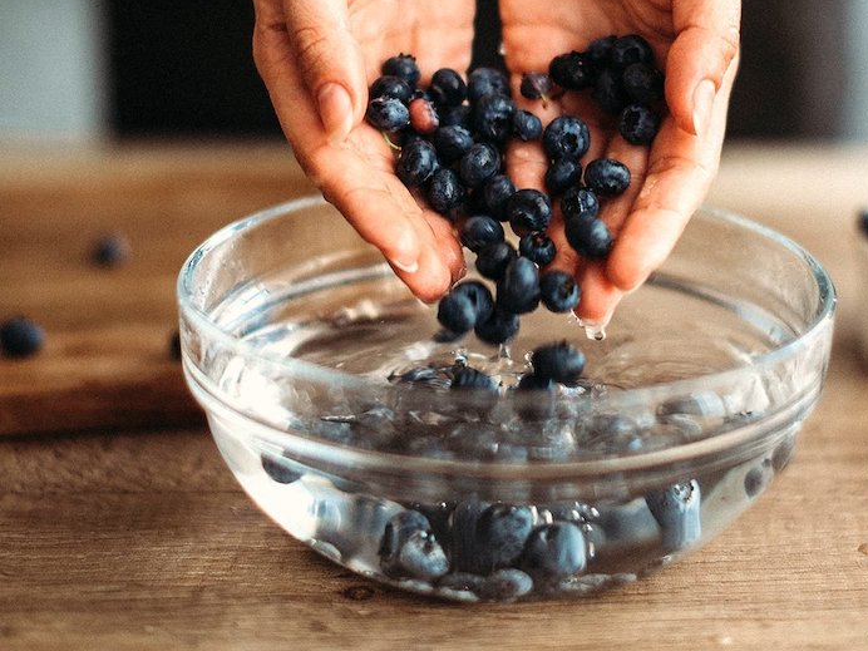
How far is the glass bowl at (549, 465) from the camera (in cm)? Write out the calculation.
Edges: (181, 370), (822, 391)
Real span ≈ 16.6 cm
Apparent span = sqrt((822 - 181)^2 + (391 - 370)^2) = 641 px
Focal length ≈ 1900 px
Depth = focal length * real span / apparent span = 1900 * 16.6 / 641 = 49.2 cm
